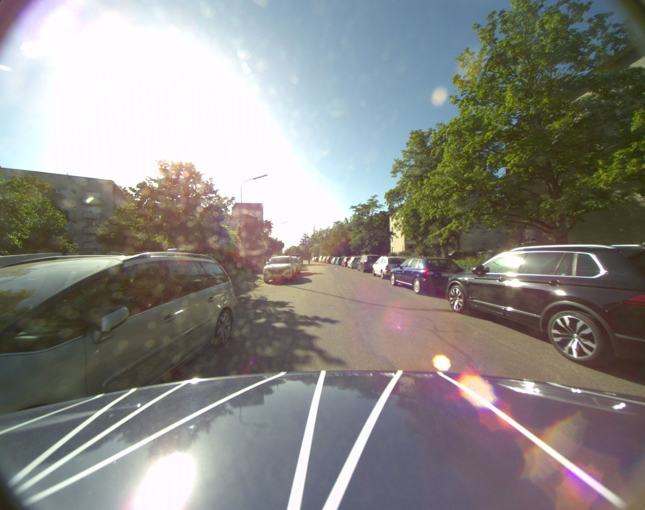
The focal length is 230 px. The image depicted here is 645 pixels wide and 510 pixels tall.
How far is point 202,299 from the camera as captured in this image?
137 inches

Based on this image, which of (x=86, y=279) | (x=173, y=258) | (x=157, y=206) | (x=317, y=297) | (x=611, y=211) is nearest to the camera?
(x=86, y=279)

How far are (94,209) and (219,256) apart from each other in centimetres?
4012

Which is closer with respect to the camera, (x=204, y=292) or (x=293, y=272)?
(x=204, y=292)

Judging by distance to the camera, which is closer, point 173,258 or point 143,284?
point 143,284

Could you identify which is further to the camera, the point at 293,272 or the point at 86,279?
the point at 293,272

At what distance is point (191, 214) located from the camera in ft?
38.2

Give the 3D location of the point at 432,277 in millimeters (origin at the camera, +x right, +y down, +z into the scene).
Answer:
(3850, 689, 7997)

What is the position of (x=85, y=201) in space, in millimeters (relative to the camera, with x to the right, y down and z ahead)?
(-43419, -10165, 41277)

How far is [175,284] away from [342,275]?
14.6 meters

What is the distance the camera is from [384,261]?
14.5 meters

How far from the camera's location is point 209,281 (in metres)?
3.98

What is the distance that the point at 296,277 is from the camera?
1712 cm

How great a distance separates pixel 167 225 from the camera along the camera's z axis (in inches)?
477

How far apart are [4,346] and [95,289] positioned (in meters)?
0.72

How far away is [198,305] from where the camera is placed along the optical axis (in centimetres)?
334

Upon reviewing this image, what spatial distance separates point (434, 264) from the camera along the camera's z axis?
31.7 ft

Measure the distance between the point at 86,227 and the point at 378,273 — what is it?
5417cm

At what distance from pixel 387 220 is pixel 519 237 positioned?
158 feet

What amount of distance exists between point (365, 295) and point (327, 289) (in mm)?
2165

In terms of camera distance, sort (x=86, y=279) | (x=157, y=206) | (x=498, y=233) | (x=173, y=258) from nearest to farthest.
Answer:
(x=86, y=279)
(x=157, y=206)
(x=173, y=258)
(x=498, y=233)

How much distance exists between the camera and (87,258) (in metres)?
41.4

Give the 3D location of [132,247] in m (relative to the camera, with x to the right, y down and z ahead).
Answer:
(-28.35, -1.42, 33.52)
